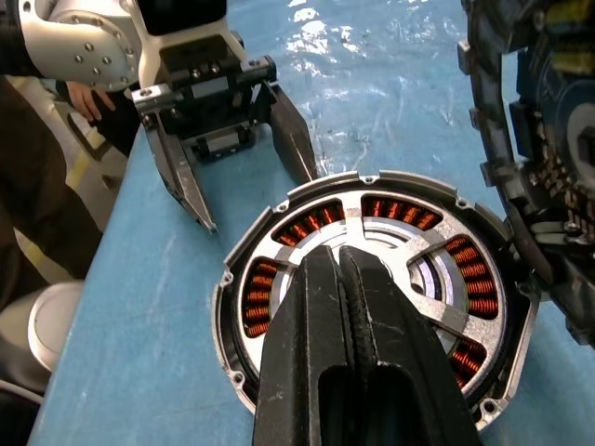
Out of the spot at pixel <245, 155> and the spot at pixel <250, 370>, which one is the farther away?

The spot at pixel <245, 155>.

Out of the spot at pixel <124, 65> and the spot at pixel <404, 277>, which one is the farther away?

The spot at pixel <124, 65>.

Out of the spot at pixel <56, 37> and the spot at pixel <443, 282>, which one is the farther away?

The spot at pixel <56, 37>.

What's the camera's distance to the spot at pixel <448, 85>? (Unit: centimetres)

22.9 centimetres.

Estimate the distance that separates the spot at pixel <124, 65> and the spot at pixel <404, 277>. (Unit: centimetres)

24.2 centimetres.

